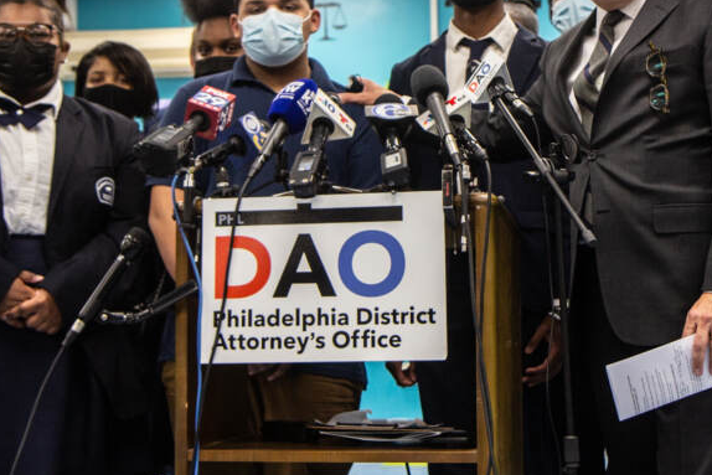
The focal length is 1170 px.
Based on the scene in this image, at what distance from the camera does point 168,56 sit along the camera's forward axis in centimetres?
990

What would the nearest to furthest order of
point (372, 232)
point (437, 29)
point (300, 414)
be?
point (372, 232), point (300, 414), point (437, 29)

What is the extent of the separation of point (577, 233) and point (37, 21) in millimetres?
1462

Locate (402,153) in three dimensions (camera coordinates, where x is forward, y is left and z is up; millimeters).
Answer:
(1983, -79, 143)

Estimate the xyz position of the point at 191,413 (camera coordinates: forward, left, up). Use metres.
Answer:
(2.08, 0.29, -0.31)

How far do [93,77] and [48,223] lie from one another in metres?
1.29

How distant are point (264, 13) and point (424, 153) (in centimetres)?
52

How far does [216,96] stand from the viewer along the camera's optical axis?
86.8 inches

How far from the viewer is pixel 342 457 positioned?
2.04m

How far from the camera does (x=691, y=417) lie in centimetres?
214

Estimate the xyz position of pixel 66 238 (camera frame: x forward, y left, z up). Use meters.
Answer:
(2.75, 0.67, 0.00)

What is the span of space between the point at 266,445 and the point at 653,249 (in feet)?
2.59

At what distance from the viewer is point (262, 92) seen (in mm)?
2834

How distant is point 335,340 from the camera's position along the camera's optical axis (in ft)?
6.69

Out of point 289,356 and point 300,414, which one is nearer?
point 289,356

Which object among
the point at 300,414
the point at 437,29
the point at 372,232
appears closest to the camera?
the point at 372,232

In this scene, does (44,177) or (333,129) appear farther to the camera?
(44,177)

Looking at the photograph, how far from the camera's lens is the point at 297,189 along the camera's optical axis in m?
1.99

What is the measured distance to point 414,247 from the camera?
2006 mm

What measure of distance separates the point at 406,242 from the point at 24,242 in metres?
1.11

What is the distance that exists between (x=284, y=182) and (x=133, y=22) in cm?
838

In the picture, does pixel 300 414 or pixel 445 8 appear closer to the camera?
pixel 300 414

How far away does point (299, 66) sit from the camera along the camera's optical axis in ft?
9.48
